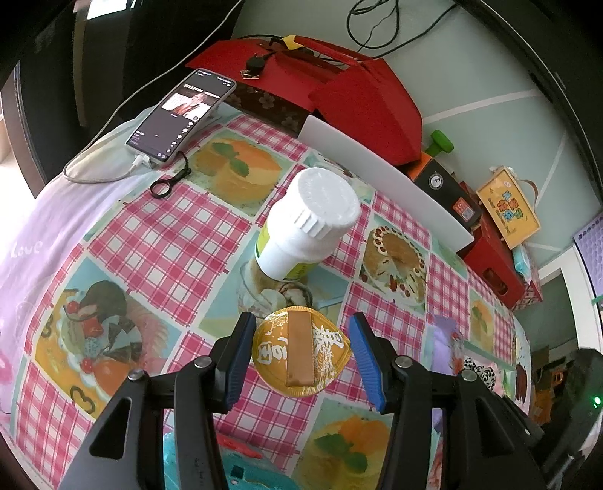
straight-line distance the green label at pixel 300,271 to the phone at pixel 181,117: 241 mm
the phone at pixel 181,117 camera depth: 220 mm
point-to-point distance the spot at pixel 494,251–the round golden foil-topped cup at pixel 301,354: 574 mm
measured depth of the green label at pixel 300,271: 189 mm
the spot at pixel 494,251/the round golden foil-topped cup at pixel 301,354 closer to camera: the round golden foil-topped cup at pixel 301,354
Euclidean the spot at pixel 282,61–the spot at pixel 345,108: 190 mm
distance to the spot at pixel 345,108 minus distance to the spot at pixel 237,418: 173 mm
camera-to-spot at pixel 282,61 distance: 340 mm
